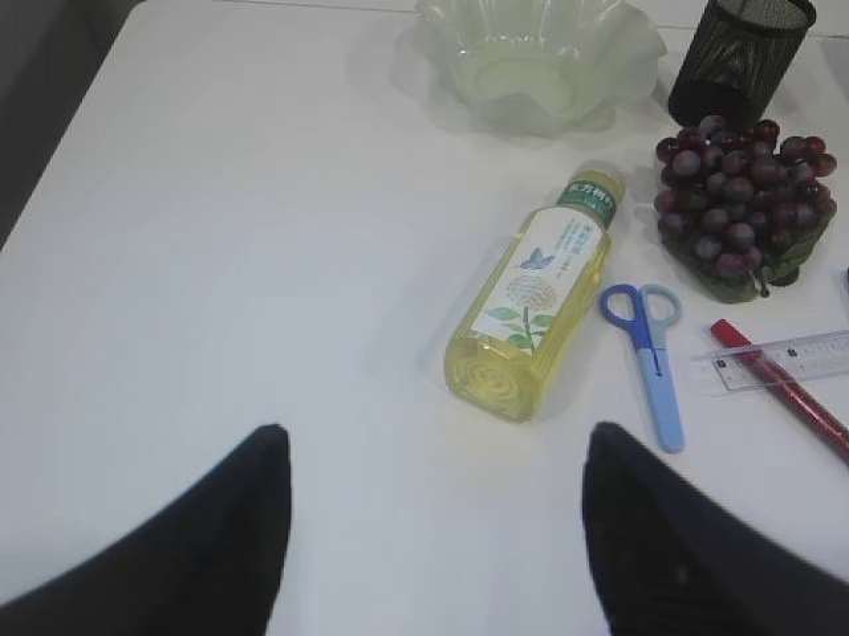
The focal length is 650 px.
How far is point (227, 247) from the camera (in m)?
0.47
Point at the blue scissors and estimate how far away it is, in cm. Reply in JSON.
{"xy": [648, 351], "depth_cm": 42.0}
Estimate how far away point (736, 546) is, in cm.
7.9
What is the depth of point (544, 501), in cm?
36.3
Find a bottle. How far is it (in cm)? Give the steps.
Location: (535, 308)
Opposite edges: (497, 268), (587, 312)
Size in pixels = sqrt((587 - 497)^2 + (312 - 268)^2) = 100 px
Real size ≈ 6.1 cm
Depth = focal length * real size / size in pixels = 650 * 6.1 / 100 = 39.6 cm
